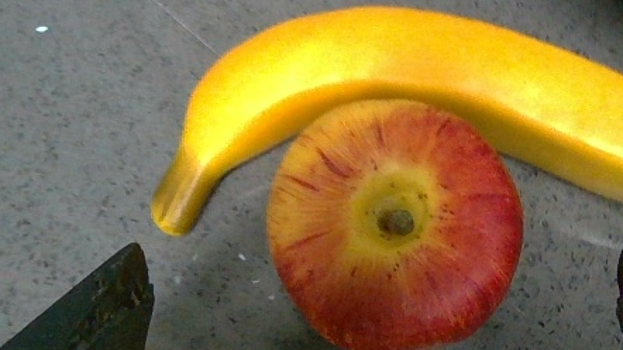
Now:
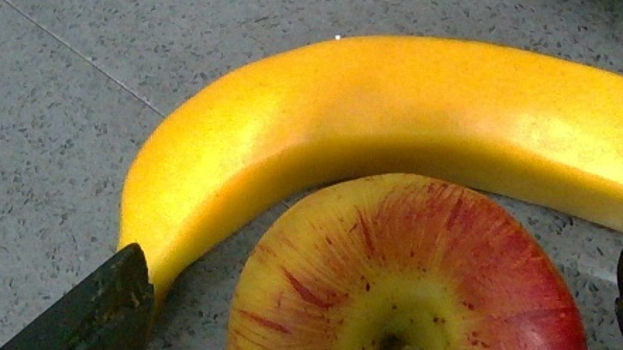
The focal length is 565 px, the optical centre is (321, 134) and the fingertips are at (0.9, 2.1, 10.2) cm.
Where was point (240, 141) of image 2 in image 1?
[286, 74]
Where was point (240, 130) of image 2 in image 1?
[288, 65]
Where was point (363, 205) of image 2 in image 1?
[379, 113]
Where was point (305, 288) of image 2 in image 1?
[332, 163]
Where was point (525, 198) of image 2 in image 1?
[503, 149]
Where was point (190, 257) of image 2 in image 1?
[235, 160]
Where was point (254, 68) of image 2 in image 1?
[300, 21]
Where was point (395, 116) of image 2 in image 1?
[408, 68]
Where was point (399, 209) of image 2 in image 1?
[404, 119]
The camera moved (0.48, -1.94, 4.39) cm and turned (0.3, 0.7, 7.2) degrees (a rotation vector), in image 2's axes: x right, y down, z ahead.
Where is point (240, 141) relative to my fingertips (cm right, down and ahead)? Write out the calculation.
In image 1: (286, 74)
Lens distortion: small
With the camera's turn undone = (286, 74) rotated by (-0.3, -0.7, -7.2) degrees = (272, 82)
Shift in y = 82 − 141 = -59 px
Pixels from centre = 82 − 134 = -52 px
Depth = (focal length × move down − pixels from centre × move ahead) ÷ shift = (565 × (-1.94) − (-52) × 4.39) ÷ (-59) = (-1096.1 − (-228.28)) ÷ (-59) = -867.82 ÷ (-59) = 14.7 cm
Right of the camera = (x − centre x) × depth ÷ focal length = (240 − 321) × 14.7 ÷ 565 = -2.1 cm
Down from the camera = (y − centre y) × depth ÷ focal length = (141 − 134) × 14.7 ÷ 565 = 0.2 cm
From the fingertips = (right, down, depth) − fingertips = (-2.1, 0.2, 14.7) − (0.9, 2.1, 10.2) = (-3.0, -1.9, 4.5) cm
Between the fingers? no
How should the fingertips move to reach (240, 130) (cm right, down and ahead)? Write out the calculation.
In image 1: (288, 65)
Lens distortion: small
With the camera's turn undone = (288, 65) rotated by (-0.3, -0.7, -7.2) degrees = (273, 73)
Shift in y = 73 − 130 = -57 px
Pixels from centre = 73 − 134 = -61 px
Depth = (focal length × move down − pixels from centre × move ahead) ÷ shift = (565 × (-1.94) − (-61) × 4.39) ÷ (-57) = (-1096.1 − (-267.79)) ÷ (-57) = -828.31 ÷ (-57) = 14.5 cm
Right of the camera = (x − centre x) × depth ÷ focal length = (240 − 321) × 14.5 ÷ 565 = -2.1 cm
Down from the camera = (y − centre y) × depth ÷ focal length = (130 − 134) × 14.5 ÷ 565 = -0.1 cm
From the fingertips = (right, down, depth) − fingertips = (-2.1, -0.1, 14.5) − (0.9, 2.1, 10.2) = (-3.0, -2.2, 4.3) cm
Between the fingers? no
